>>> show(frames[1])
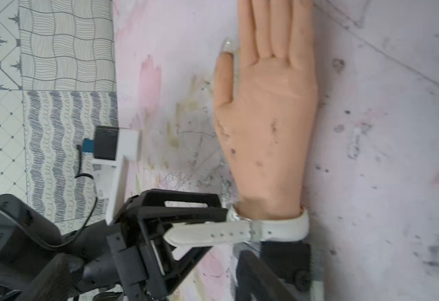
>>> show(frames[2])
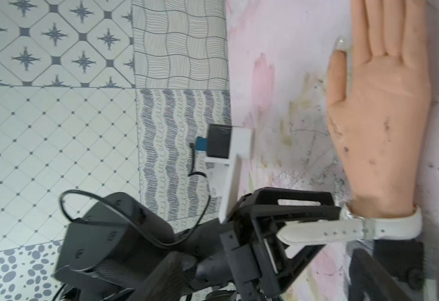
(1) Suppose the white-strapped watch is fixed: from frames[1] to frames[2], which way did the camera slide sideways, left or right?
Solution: Left
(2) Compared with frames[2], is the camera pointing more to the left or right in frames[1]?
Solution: Right
